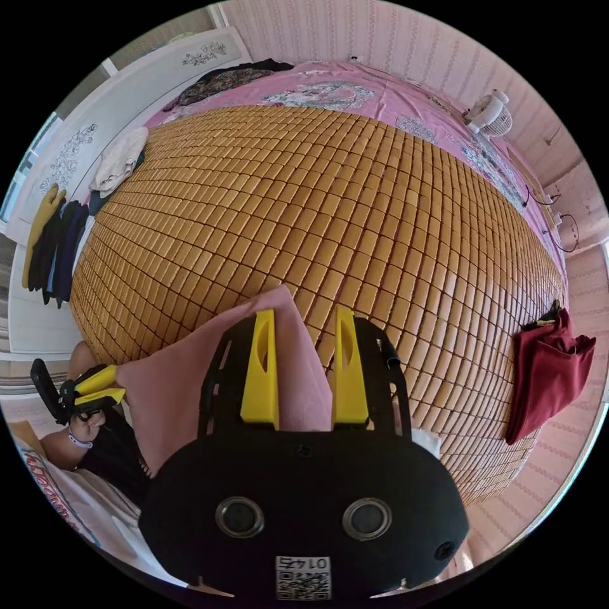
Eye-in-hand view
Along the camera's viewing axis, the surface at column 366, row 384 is 0.070 m out.
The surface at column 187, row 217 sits 0.240 m from the camera.
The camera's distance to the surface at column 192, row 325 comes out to 0.217 m.
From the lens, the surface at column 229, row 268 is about 0.225 m away.
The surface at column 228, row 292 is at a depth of 0.221 m.
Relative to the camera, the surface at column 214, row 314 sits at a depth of 0.217 m.
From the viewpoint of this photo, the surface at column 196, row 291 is 0.222 m away.
